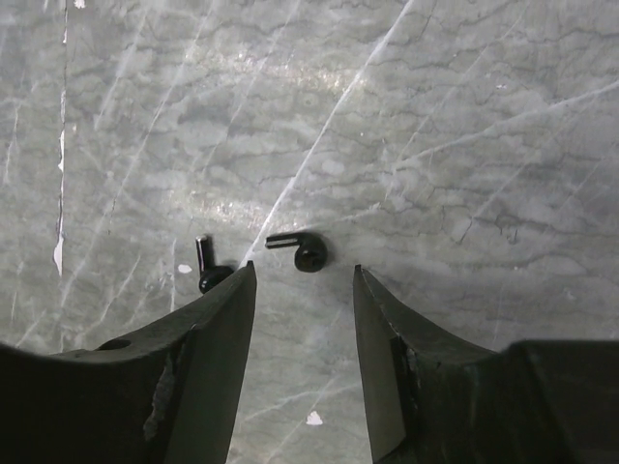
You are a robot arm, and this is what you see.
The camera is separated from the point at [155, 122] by 190 millimetres.
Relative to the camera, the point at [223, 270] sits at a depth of 191 millimetres.
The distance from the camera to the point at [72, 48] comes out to 194 millimetres.
